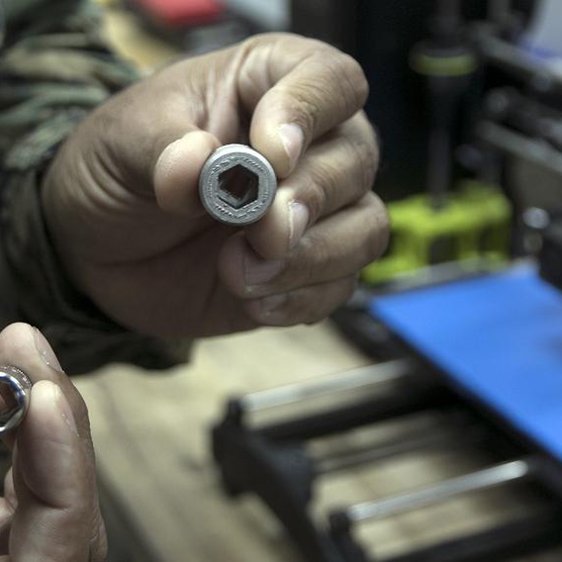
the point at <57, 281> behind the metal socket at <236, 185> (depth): 12.8cm
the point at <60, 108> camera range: 67.5cm
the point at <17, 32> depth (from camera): 69.5cm
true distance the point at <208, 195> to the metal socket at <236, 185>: 2.4cm
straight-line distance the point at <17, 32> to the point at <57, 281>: 14.2cm
